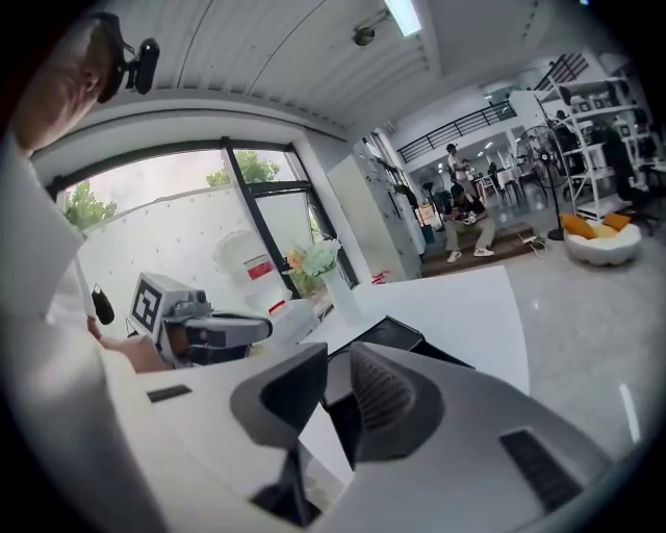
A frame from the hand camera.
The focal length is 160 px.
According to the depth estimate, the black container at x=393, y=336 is 0.336 m from the camera.
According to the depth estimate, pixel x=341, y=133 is 2.309 m from the camera.
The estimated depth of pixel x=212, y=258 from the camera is 1.054 m.
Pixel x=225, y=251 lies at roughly 0.699 m from the camera.
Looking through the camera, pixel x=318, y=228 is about 2.039 m away.
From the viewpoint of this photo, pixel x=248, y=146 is 1.430 m away.
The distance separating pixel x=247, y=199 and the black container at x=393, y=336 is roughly 1.568 m.
